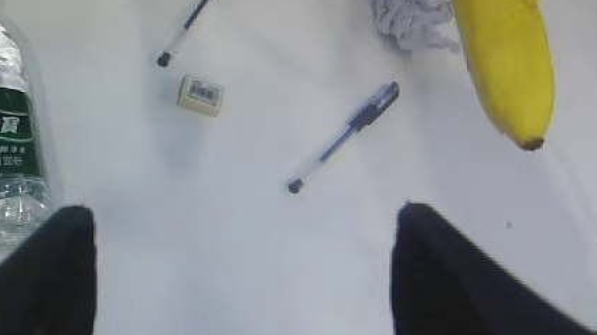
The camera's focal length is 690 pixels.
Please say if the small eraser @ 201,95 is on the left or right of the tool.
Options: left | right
left
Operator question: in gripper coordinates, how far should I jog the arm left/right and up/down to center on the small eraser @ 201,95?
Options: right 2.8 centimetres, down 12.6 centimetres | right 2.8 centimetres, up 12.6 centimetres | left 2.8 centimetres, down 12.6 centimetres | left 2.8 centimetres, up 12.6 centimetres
left 2.8 centimetres, down 12.6 centimetres
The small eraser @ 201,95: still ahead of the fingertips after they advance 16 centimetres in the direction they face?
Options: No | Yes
Yes
